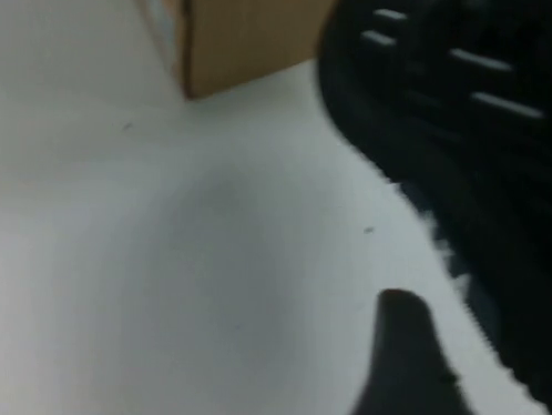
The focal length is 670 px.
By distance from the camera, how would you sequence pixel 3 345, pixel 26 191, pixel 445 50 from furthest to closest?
1. pixel 26 191
2. pixel 3 345
3. pixel 445 50

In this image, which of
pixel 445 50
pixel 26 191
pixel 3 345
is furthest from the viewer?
pixel 26 191

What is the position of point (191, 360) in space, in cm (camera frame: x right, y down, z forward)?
(-4.3, 7.8, 34.6)

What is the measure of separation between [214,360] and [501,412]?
0.489ft

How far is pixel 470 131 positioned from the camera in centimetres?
21.7

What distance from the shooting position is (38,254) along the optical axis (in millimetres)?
367

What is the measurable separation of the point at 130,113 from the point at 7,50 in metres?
0.091

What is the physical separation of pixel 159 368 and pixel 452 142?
0.198 meters

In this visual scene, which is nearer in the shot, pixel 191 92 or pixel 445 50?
pixel 445 50

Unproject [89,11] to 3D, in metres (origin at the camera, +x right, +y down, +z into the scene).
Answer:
(-0.123, -0.129, 0.447)

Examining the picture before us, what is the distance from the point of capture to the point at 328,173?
1.325 feet

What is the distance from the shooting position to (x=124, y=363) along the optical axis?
1.127 ft

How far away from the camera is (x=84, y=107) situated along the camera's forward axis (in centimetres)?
41.3

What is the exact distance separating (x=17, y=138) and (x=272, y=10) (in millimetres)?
167

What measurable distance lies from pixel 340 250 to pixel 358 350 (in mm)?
58

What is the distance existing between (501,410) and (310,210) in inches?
5.76

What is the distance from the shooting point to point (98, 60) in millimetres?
430

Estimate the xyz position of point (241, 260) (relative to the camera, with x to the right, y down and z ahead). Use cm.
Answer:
(-1.9, 2.9, 37.4)

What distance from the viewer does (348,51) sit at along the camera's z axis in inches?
10.56

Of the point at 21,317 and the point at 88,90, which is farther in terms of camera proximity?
the point at 88,90

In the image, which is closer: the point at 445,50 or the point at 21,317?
the point at 445,50

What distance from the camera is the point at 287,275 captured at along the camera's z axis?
0.371 m

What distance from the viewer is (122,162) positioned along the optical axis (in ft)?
1.303
